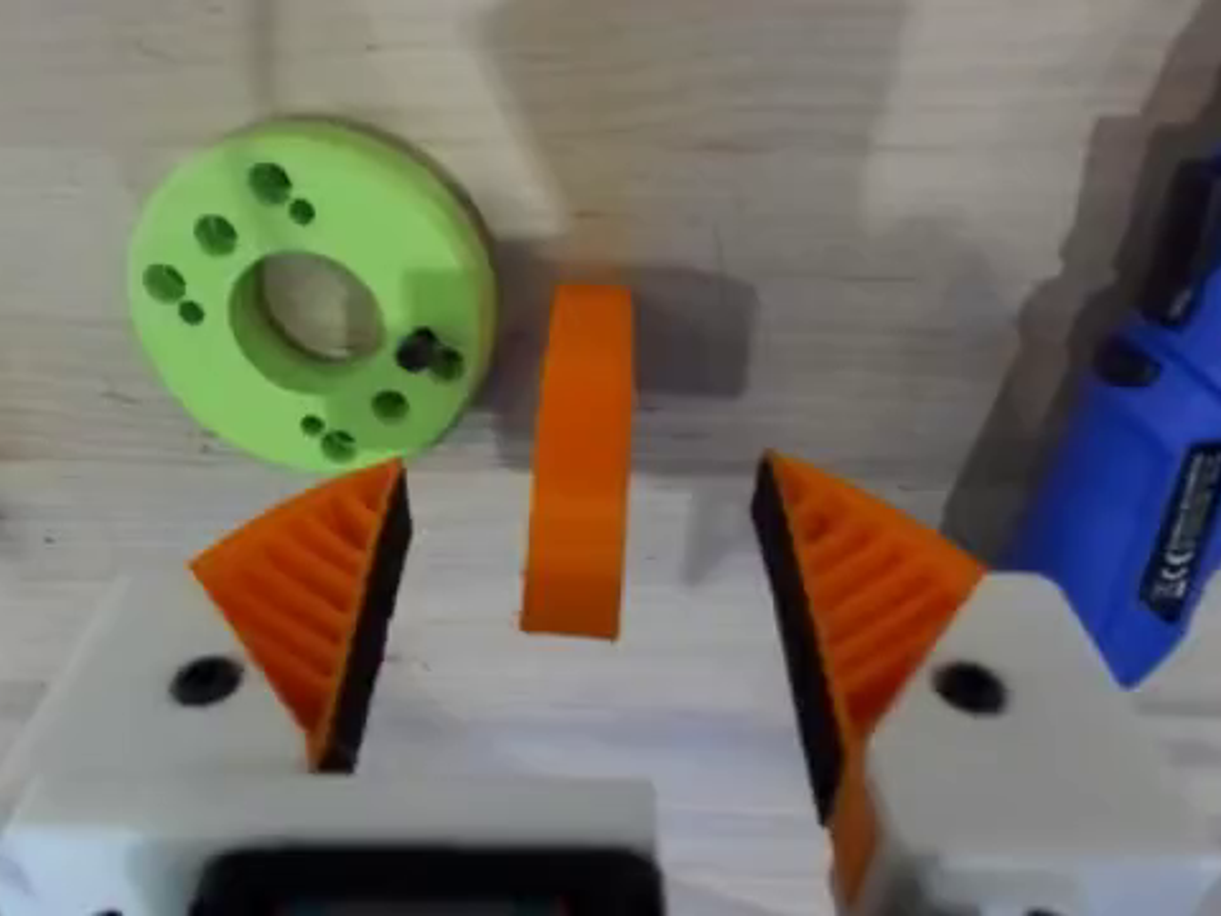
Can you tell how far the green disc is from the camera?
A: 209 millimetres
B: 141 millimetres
A
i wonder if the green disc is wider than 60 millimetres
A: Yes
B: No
A
